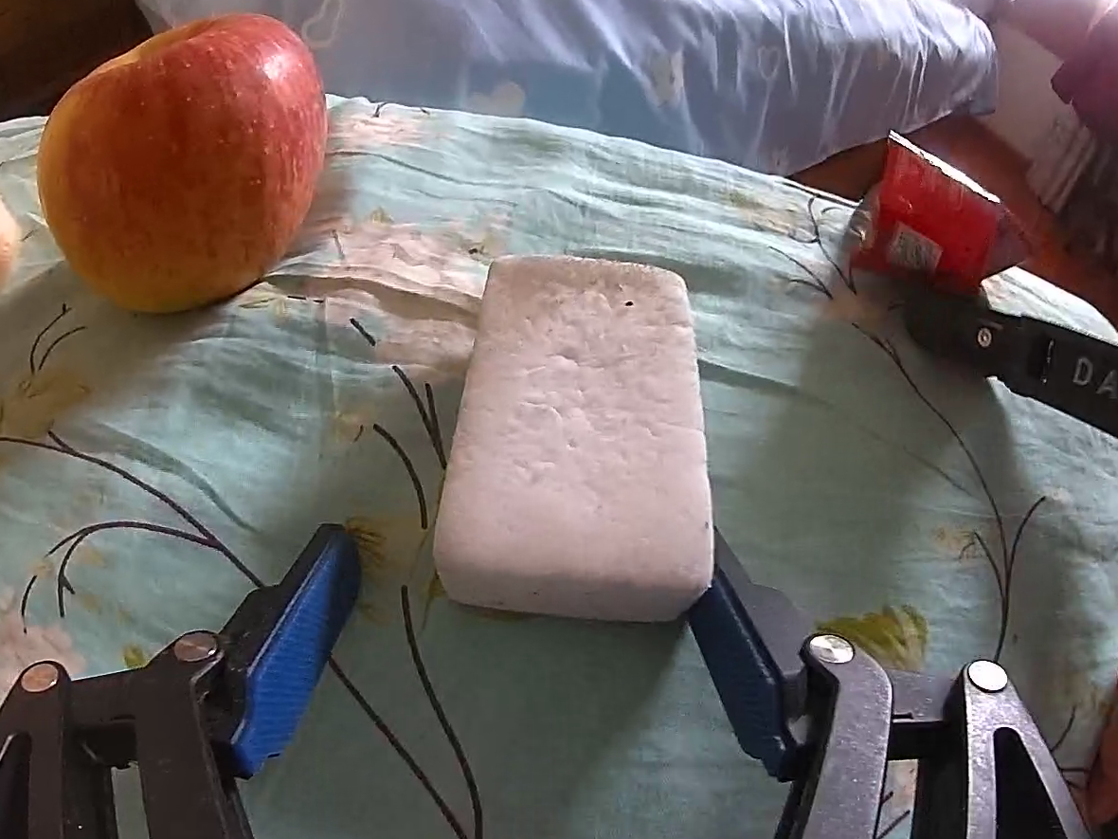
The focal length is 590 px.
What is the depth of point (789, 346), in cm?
16.0
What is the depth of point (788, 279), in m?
0.176
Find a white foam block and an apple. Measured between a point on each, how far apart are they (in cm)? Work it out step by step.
White foam block: pixel (580, 425), depth ≈ 10.6 cm
Apple: pixel (182, 159), depth ≈ 11.1 cm
Difference across the image ≈ 10.5 cm
Depth difference = 11.1 - 10.6 = 0.5 cm
Distance = √(difference across the image² + depth difference²) = √(10.5² + 0.5²) = 10.5 cm
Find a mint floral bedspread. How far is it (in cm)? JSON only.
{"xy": [874, 425], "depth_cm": 14.4}
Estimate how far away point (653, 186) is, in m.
0.203
